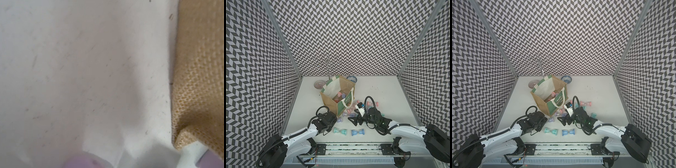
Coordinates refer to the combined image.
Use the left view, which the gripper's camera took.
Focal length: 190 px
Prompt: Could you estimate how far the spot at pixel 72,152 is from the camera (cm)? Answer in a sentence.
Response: In this image, the depth of the spot at pixel 72,152 is roughly 9.5cm.

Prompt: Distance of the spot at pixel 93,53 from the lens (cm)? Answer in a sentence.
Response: The spot at pixel 93,53 has a depth from the camera of 8.8cm.

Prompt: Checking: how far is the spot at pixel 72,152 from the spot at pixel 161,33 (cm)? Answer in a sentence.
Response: distance from the spot at pixel 72,152 to the spot at pixel 161,33 is roughly 7.9cm

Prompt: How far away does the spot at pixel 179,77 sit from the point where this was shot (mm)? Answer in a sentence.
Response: The camera is separated from the spot at pixel 179,77 by 120mm.

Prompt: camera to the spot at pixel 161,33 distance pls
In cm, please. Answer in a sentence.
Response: In camera coordinates, the spot at pixel 161,33 has a depth of 10.9cm.

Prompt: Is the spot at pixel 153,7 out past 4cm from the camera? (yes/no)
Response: yes

